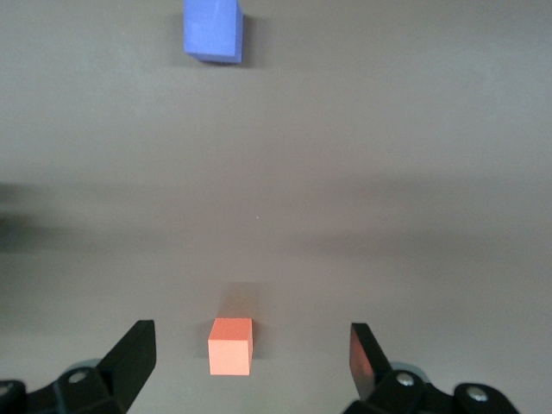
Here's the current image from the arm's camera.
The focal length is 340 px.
The distance separating the orange block seen at x=232, y=346 and the spot at x=279, y=159 is roughly 28.6 cm.
The distance separating the spot at x=99, y=142 and the purple block seen at x=212, y=30 is roughly 22.9 cm.
The distance separating the spot at x=386, y=25 and the spot at x=285, y=120 is roughly 17.6 cm.
